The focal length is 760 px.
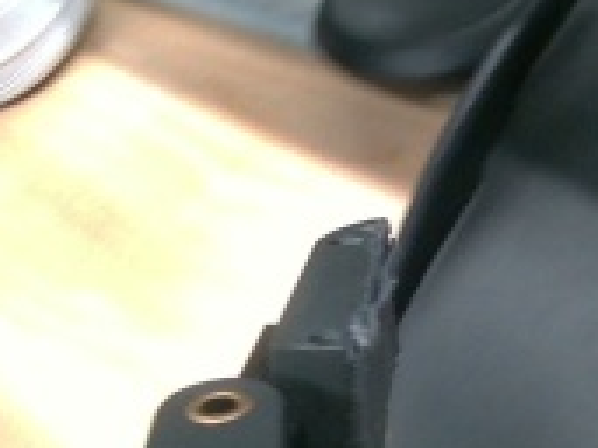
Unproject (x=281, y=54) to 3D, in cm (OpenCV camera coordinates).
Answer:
(-0.5, -6.8, 31.3)

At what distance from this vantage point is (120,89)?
1.107 feet

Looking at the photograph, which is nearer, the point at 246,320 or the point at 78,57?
the point at 246,320

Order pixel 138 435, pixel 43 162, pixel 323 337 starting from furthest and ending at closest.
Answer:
1. pixel 43 162
2. pixel 138 435
3. pixel 323 337

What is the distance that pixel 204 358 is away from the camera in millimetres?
235

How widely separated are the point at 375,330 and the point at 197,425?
2.0cm

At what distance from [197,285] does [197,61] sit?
0.12 m

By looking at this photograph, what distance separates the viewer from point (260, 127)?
11.44 inches

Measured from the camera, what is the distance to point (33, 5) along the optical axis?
1.123ft

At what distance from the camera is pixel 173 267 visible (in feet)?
0.86

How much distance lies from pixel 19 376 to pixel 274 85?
13.5 centimetres

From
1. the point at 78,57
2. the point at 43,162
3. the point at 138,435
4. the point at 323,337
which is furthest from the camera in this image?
the point at 78,57

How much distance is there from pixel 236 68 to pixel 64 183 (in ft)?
0.26

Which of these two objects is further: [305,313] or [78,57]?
[78,57]

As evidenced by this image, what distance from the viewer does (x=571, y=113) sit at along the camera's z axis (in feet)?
0.67

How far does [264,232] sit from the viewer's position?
0.26 meters

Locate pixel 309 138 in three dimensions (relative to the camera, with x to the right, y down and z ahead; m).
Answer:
(0.005, -0.031, 0.277)

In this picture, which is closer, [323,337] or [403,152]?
[323,337]

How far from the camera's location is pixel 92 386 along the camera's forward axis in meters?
0.24

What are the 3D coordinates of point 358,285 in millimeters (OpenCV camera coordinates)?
(7, 7, 86)

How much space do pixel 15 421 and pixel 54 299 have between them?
0.04 meters

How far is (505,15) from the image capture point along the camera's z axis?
225 mm

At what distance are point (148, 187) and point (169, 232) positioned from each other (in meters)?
0.03
